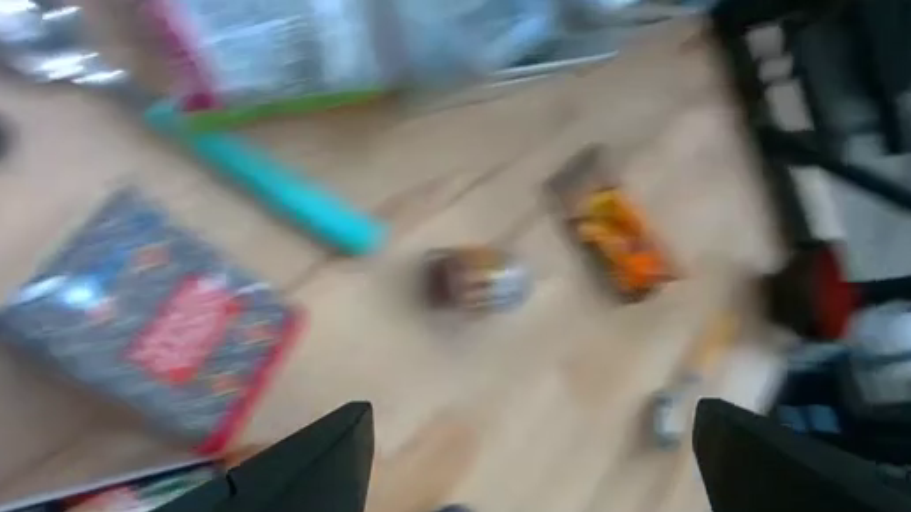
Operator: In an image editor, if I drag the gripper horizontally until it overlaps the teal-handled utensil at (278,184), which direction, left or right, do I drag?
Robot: left
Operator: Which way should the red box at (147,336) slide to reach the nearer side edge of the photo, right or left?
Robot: left
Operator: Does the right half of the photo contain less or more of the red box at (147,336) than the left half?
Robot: less
